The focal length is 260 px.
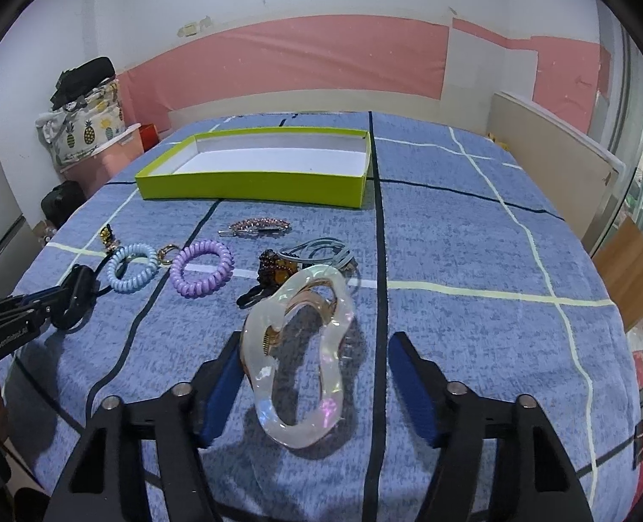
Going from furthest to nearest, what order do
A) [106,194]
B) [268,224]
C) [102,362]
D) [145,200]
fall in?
[106,194]
[145,200]
[268,224]
[102,362]

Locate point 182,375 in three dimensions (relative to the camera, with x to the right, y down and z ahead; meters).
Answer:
(-0.080, 0.066, 0.126)

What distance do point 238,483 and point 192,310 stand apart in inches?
4.45

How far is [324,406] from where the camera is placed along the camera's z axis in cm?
9.1

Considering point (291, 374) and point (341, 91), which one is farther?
point (341, 91)

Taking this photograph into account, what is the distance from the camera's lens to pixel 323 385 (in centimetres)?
9.8

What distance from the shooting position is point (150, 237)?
21.7 cm

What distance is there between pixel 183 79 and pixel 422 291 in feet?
6.089

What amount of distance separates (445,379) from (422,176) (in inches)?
10.99

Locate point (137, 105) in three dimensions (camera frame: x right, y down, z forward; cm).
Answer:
(-135.0, -118.3, 132.8)

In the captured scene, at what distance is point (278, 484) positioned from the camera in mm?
85

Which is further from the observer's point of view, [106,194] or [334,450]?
[106,194]

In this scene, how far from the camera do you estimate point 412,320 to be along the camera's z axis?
154 mm

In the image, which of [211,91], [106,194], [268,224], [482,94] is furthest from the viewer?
[211,91]

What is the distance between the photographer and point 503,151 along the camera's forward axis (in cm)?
40.4

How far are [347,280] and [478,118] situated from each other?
149.9cm

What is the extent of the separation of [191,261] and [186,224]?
0.188 feet

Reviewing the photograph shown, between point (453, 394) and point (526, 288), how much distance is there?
16.8 cm

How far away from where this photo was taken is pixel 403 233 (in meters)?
0.215

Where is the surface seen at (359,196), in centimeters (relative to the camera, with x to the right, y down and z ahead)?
(3.4, -5.8, 22.8)

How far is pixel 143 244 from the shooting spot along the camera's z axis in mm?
196

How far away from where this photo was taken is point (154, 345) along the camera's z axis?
0.452ft

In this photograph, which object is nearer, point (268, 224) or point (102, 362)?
point (102, 362)
